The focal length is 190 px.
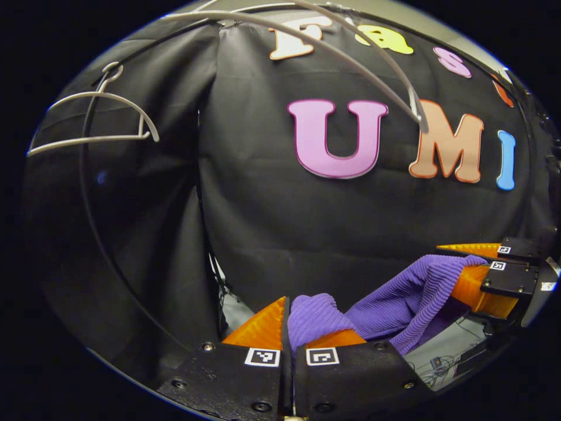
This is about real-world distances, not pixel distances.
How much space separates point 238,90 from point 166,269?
2.401 ft

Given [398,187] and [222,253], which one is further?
[222,253]

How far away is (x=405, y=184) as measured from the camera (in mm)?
455

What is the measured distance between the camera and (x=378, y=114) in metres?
0.421

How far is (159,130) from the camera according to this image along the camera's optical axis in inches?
16.28

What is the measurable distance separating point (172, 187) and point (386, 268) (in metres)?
0.765

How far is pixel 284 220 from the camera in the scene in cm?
58.8

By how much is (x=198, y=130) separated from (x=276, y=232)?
0.510m

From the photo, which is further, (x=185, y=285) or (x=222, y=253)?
(x=222, y=253)

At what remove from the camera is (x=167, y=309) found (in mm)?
446

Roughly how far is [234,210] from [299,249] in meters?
0.269

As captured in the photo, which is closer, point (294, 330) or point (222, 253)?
point (294, 330)

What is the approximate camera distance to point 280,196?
574 millimetres

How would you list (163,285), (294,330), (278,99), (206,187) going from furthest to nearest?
(206,187), (278,99), (163,285), (294,330)

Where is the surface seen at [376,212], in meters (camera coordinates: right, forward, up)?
(0.285, 0.504, -0.006)

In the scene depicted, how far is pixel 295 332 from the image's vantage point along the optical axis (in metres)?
0.083

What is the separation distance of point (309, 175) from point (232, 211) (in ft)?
0.968

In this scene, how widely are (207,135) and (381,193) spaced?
2.078 feet

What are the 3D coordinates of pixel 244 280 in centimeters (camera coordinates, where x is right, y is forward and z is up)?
(-15.0, 69.9, -32.2)

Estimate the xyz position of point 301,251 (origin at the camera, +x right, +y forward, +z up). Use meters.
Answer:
(0.069, 0.595, -0.151)

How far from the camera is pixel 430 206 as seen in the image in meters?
0.443

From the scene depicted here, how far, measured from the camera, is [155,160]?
42.8 cm

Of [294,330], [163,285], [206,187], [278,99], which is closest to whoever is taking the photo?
[294,330]
